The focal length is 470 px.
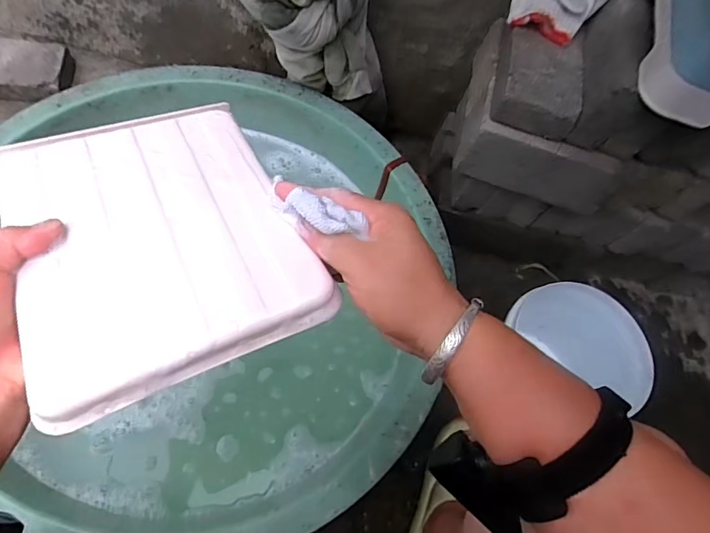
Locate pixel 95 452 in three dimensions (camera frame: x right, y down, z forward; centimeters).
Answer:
(-33.0, 23.6, 60.3)

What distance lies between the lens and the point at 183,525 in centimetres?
53.8

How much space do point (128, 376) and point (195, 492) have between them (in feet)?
1.38

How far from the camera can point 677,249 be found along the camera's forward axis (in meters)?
0.82

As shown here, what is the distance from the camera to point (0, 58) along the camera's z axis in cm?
90.9

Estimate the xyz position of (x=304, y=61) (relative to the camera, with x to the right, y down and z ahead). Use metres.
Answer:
(-0.078, -0.318, 0.733)

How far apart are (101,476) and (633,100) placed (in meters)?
0.80

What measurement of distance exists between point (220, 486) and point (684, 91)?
736 millimetres

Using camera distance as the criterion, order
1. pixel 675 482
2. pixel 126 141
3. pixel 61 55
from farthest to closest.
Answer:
pixel 61 55
pixel 126 141
pixel 675 482

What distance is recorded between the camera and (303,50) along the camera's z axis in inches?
27.78

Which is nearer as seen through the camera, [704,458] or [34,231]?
[34,231]

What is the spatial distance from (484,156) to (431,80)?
0.912ft

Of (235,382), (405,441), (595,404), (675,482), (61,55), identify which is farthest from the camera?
(61,55)

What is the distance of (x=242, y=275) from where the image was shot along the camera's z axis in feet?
0.97

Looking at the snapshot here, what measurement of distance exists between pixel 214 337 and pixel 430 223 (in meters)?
0.52

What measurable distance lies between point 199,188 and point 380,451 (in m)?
0.41

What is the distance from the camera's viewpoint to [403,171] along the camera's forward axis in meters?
0.77

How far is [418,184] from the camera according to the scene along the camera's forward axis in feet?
2.49

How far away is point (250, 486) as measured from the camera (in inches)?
24.20

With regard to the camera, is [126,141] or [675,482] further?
[126,141]

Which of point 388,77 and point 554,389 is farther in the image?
point 388,77

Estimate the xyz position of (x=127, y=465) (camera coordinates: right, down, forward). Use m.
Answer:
(-0.291, 0.254, 0.605)

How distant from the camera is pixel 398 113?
98.0cm
